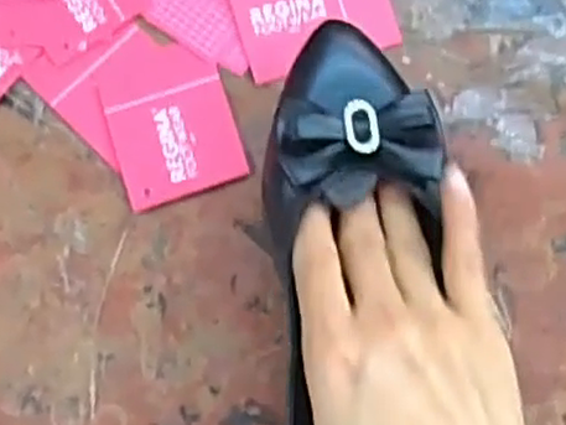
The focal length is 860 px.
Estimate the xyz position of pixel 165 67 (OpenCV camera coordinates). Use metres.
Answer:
(-0.055, -0.068, 0.404)

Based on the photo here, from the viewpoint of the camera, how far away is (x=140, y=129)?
15.63 inches

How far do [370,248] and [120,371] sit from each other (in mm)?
127

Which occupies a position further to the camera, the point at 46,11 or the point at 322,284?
the point at 46,11

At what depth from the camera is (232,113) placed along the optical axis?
39.8 centimetres

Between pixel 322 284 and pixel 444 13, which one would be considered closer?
pixel 322 284

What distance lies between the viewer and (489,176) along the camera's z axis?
0.388m

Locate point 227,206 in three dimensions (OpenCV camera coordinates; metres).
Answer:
(-0.025, -0.003, 0.392)

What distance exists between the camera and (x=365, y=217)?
350 mm

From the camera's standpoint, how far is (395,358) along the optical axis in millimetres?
301

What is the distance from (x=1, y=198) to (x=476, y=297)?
0.721 ft

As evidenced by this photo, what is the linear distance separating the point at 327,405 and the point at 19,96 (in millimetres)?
214

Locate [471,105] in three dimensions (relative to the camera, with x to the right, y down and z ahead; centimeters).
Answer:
(8.8, -5.0, 39.5)

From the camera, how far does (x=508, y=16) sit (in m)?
0.403

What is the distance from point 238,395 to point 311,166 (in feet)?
0.368

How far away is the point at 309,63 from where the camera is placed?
35.5 centimetres

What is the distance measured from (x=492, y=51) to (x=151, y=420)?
0.229 m

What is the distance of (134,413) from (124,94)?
14.4 centimetres

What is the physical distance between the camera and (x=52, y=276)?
392 millimetres

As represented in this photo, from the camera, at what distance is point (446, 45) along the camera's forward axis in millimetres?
402
